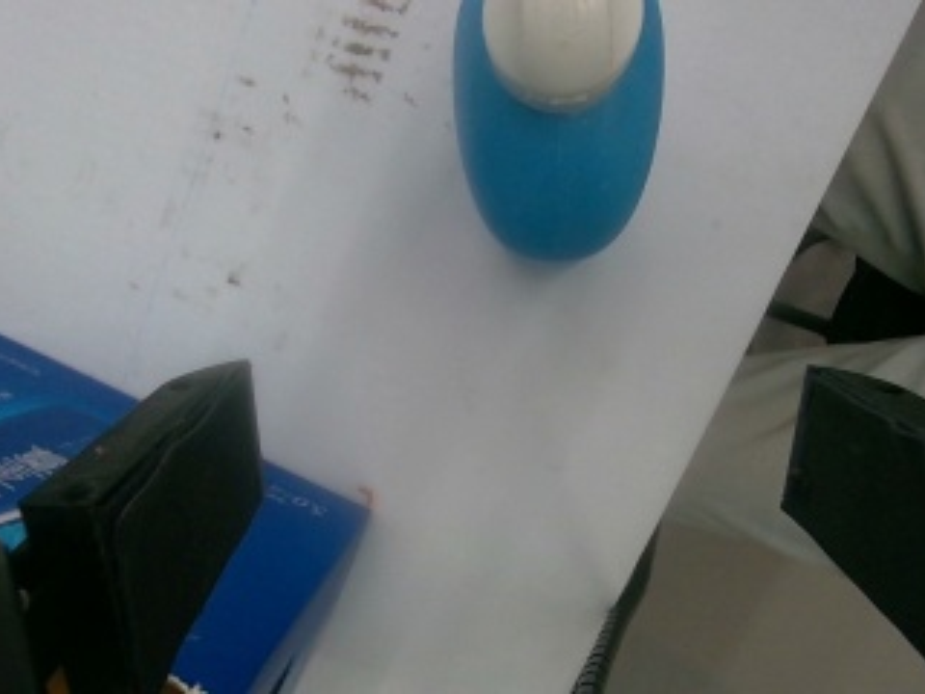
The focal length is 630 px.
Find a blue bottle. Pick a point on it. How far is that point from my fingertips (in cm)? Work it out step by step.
Where the fingertips would meet: at (513, 389), depth ≈ 11.4 cm
Blue bottle: at (559, 59), depth ≈ 12.6 cm
Forward = object depth - fingertip depth = 12.6 - 11.4 = 1.2 cm
Right of the fingertips ≈ 1.0 cm
Down from the fingertips ≈ -6.6 cm
Straight-line distance = √(forward² + right² + down²) = √(1.2² + 1.0² + (-6.6)²) = 6.8 cm
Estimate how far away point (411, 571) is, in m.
0.343
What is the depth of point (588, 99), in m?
0.133
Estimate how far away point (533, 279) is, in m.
0.319
